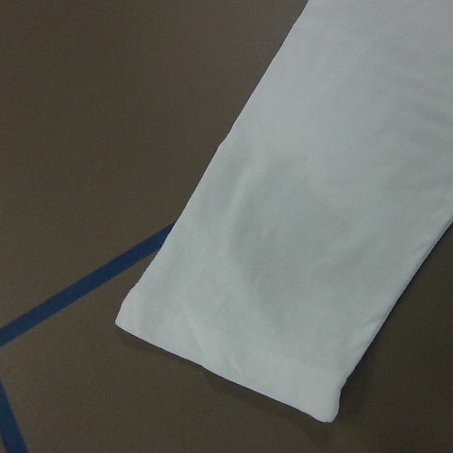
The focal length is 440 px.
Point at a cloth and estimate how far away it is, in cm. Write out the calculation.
Pixel: (387, 104)
Endpoints: (250, 98), (446, 228)
Apparent size = sqrt((446 - 250)^2 + (228 - 98)^2) = 235 px
Actual size ≈ 15.1 cm
Distance = focal length * actual size / apparent size = 440 * 15.1 / 235 = 28.3 cm
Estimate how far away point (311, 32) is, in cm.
31.1
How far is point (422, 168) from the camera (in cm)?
27.1
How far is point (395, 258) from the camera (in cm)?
25.1
